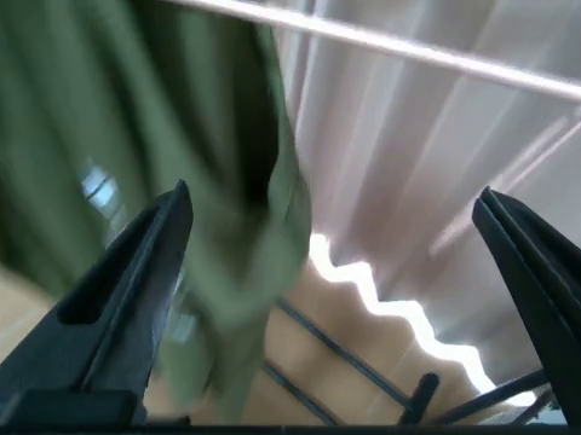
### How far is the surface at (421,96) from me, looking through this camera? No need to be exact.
about 0.59 m

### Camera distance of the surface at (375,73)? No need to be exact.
about 0.61 m

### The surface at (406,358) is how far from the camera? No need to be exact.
about 0.98 m

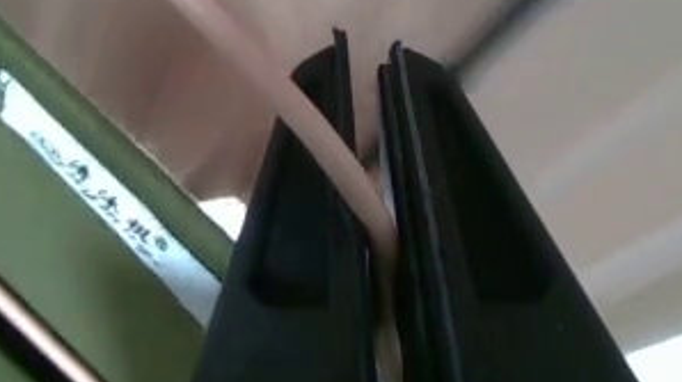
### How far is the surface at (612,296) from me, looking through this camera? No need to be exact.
about 1.16 m

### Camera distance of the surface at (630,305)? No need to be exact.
about 1.14 m

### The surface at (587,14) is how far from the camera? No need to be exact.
about 0.74 m

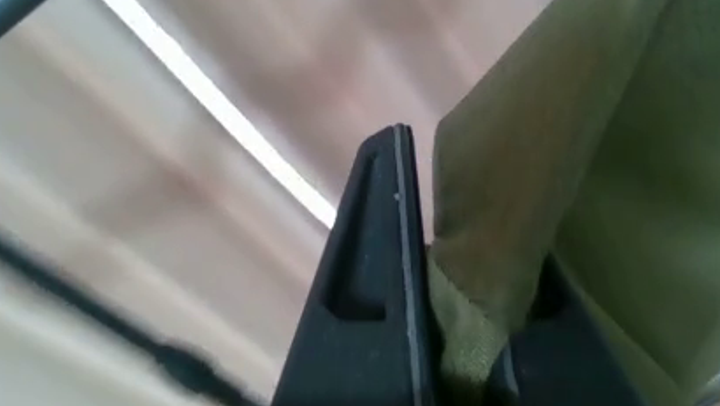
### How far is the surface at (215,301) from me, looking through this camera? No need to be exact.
about 0.75 m

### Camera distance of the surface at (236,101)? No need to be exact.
about 0.60 m

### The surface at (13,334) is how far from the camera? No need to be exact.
about 0.71 m

